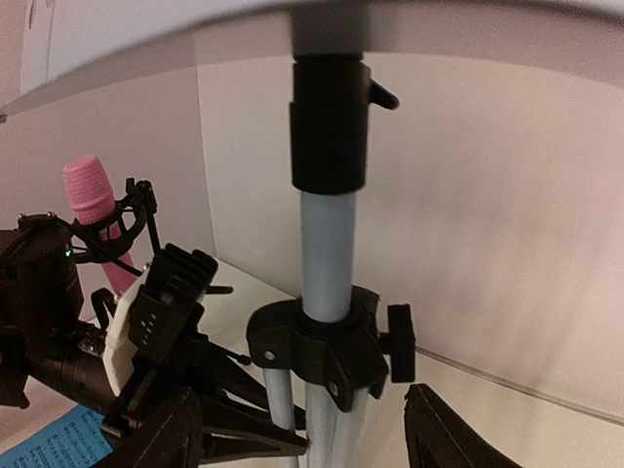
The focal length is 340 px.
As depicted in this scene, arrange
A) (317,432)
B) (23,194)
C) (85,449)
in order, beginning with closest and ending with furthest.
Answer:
(317,432), (85,449), (23,194)

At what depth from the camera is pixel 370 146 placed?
476mm

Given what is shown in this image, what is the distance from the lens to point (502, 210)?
0.385 m

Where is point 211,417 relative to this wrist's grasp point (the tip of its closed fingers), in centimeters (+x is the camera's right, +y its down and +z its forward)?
(-4.8, 4.3, 5.9)

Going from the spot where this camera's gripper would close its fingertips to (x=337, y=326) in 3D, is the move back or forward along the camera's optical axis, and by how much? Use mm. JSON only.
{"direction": "forward", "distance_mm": 32}

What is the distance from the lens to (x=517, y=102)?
1.057 feet

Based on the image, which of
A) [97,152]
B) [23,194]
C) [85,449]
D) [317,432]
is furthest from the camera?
[97,152]

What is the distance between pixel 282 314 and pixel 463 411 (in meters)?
0.430

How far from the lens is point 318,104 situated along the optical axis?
0.313 feet

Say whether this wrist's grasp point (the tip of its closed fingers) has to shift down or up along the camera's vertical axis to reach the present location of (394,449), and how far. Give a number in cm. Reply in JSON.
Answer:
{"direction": "down", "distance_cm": 23.0}

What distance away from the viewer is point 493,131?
1.163 feet

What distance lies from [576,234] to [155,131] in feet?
2.447

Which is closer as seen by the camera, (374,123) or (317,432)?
(317,432)

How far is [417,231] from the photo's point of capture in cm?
47.7

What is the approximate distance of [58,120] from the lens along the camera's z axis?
450mm

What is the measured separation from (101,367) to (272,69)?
1.702ft

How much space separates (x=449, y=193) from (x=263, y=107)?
35.4 cm

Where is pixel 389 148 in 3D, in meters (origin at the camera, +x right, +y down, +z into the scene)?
(0.120, -0.122, 0.457)

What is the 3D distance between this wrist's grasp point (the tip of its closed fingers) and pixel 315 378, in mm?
37

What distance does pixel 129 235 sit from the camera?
0.296m

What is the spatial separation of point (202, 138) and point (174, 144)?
7.4cm

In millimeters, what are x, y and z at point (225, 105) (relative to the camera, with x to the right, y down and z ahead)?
(-161, -261, 633)

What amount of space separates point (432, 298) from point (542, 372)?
0.230m

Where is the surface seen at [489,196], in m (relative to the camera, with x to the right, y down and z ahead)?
(0.240, -0.050, 0.390)

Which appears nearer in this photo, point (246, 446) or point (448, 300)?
point (246, 446)

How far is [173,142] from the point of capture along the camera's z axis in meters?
0.665
